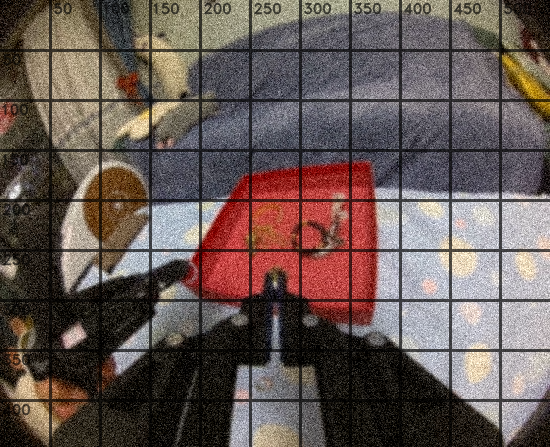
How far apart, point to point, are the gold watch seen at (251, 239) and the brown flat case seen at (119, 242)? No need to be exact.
Approximately 424 millimetres.
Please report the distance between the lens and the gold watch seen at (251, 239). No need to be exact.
Approximately 325 millimetres.
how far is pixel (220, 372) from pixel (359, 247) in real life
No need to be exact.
Approximately 250 millimetres.
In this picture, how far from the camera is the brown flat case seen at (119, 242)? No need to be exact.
Approximately 469 millimetres.
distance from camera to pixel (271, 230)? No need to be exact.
Approximately 346 millimetres.
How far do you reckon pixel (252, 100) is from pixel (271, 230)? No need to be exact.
Approximately 1016 millimetres.
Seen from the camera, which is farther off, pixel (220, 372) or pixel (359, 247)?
Pixel (359, 247).
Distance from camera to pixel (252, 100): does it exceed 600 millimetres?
Yes.
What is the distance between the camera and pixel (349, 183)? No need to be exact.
Approximately 347 millimetres.
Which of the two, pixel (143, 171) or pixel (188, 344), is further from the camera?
Pixel (143, 171).
